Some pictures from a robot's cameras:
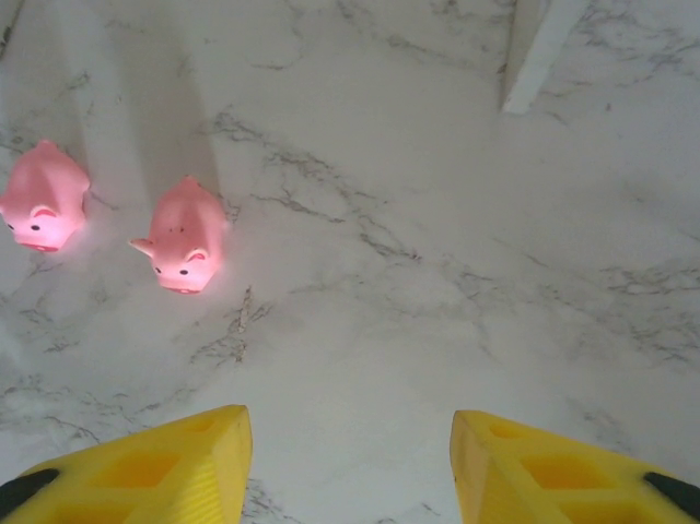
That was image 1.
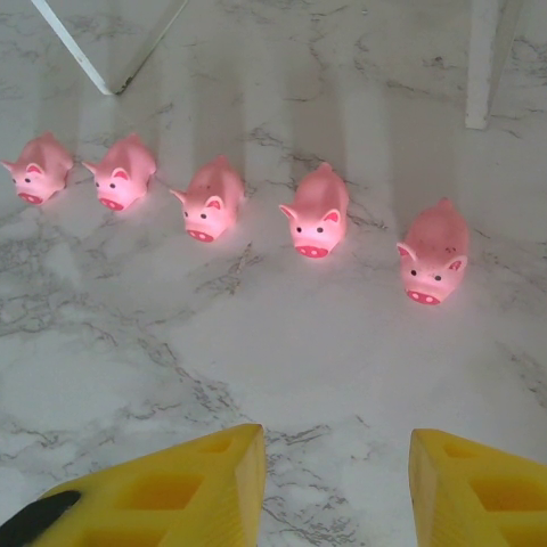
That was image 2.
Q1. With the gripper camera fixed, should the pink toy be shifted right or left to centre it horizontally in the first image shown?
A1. Right

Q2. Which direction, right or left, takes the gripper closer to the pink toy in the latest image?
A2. Right

